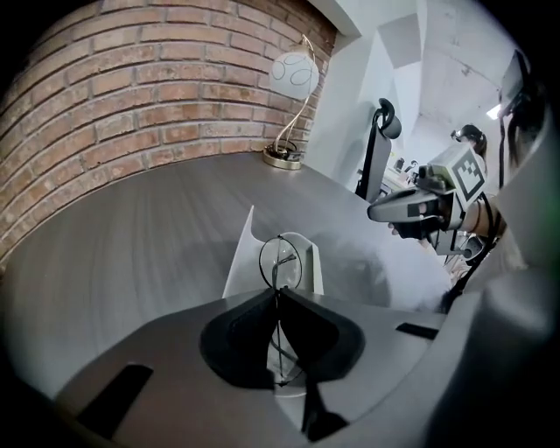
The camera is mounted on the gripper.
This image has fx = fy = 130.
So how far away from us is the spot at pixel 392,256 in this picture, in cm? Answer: 21.8 cm
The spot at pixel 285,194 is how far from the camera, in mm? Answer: 298 mm
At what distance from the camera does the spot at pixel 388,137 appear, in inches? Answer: 21.8 in
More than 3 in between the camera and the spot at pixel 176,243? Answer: yes
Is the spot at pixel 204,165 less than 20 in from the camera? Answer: yes
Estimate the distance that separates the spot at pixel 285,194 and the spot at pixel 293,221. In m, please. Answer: 0.091 m
